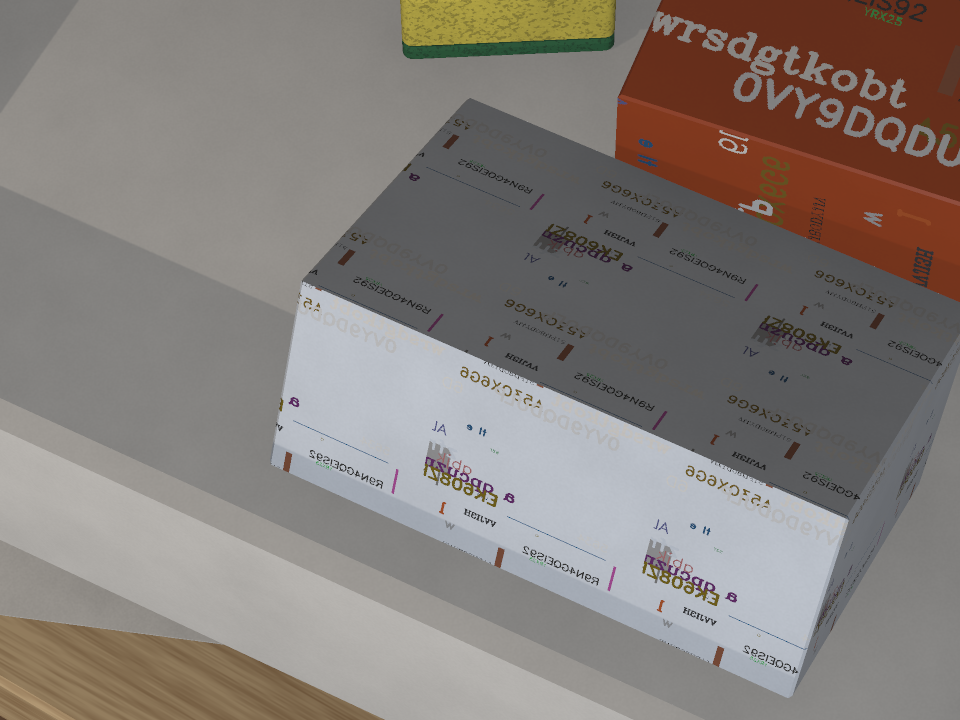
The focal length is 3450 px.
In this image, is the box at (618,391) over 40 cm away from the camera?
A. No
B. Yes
B
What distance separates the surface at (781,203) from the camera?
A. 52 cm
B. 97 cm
B
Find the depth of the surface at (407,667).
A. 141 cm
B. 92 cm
B
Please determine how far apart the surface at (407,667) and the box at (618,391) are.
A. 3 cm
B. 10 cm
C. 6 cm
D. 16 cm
B
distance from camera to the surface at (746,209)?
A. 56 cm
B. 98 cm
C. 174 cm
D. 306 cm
B
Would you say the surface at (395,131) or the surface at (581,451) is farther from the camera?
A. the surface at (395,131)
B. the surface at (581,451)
A
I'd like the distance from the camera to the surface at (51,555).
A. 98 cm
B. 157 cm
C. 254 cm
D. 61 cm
A
